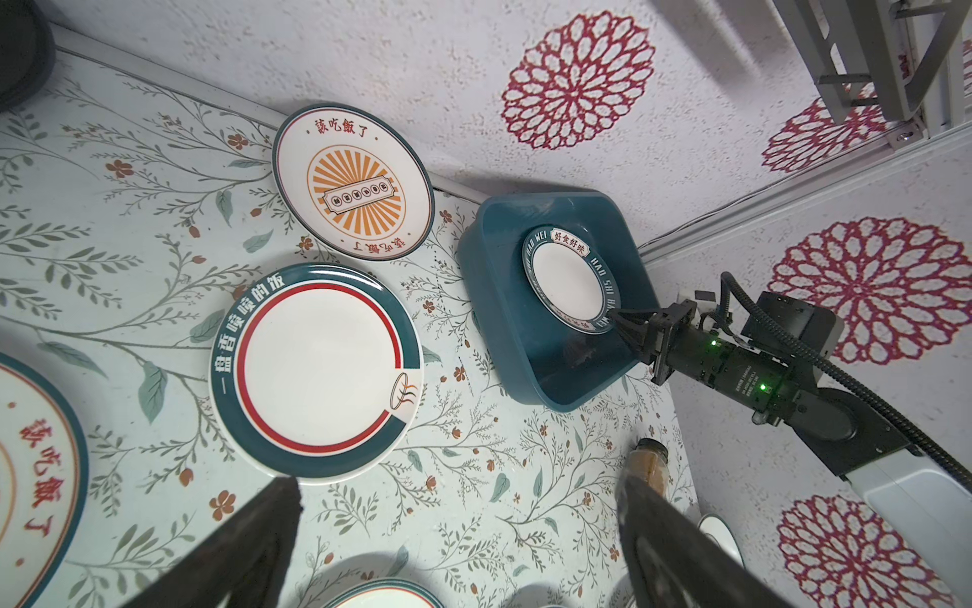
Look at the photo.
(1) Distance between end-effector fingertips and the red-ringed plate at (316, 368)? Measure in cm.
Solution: About 25.1 cm.
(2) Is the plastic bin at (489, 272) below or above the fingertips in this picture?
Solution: Above.
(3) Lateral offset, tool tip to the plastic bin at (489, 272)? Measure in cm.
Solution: 3.9 cm to the right.
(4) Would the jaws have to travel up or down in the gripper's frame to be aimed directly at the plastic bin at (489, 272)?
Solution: Down.
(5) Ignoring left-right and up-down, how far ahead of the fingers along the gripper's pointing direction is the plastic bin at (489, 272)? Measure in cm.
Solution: About 28.6 cm.
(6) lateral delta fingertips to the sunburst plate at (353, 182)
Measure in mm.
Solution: 112 mm to the left.
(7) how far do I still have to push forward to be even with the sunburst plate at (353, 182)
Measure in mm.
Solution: About 339 mm.
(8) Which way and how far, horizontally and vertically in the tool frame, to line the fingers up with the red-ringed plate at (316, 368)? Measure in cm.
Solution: 12.5 cm to the left, then 10.2 cm down.
